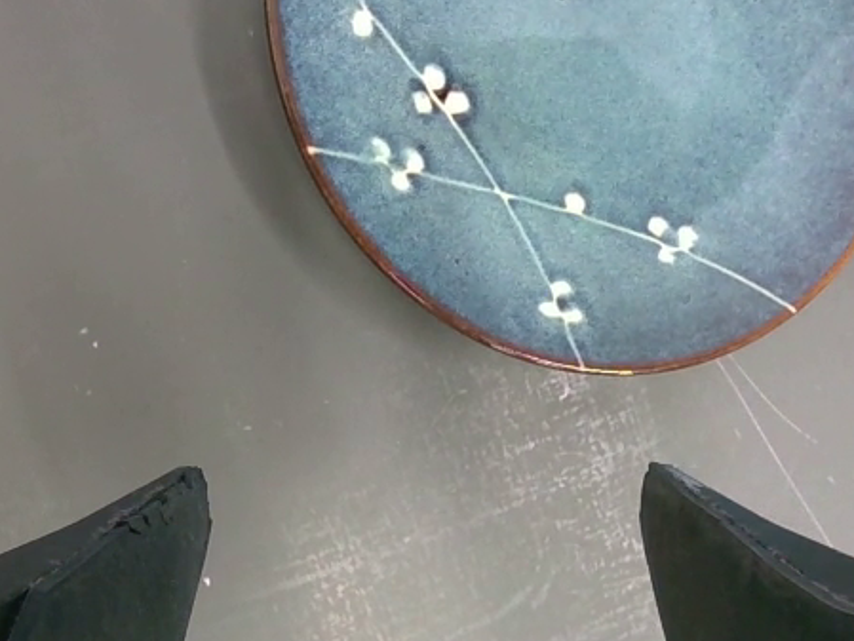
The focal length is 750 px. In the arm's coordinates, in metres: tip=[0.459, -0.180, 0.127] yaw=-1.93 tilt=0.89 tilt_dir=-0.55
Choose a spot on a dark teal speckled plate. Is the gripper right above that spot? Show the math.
Dark teal speckled plate: pixel (611, 145)
Where the gripper would land: (357, 446)
Gap right in the image ≈ 0.080 m
Gap up in the image ≈ 0.098 m
Image right, in the arm's axes = (cos(yaw), sin(yaw)) = (cos(-1.93), sin(-1.93)) = (-0.352, -0.936)
Image up, in the arm's axes = (-sin(yaw), cos(yaw)) = (0.936, -0.352)
Move = gap right × image right + gap up × image up = 0.080 × (-0.352, -0.936) + 0.098 × (0.936, -0.352) = (0.064, -0.109) m
New position = tip + move = (0.459, -0.180) + (0.064, -0.109) = (0.523, -0.289) m
Distance to move = √(0.064² + (-0.109)²) = 0.126 m
Lined up (within 0.02 m)? 0.126 ≥ 0.02, so no
